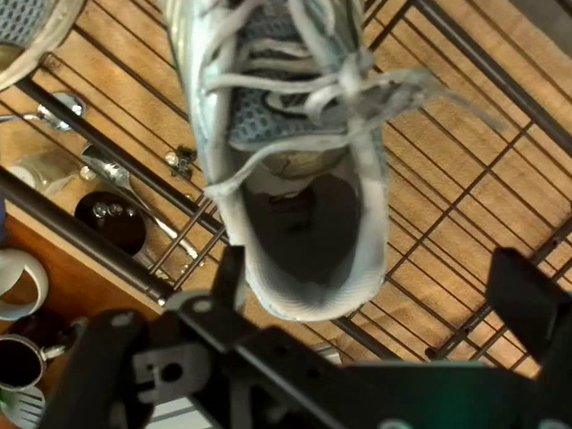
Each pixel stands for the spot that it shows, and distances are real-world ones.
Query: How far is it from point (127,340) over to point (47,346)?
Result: 0.550 m
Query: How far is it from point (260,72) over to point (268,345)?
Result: 0.105 m
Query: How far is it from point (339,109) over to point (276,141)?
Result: 0.025 m
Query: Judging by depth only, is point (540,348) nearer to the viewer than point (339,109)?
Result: yes
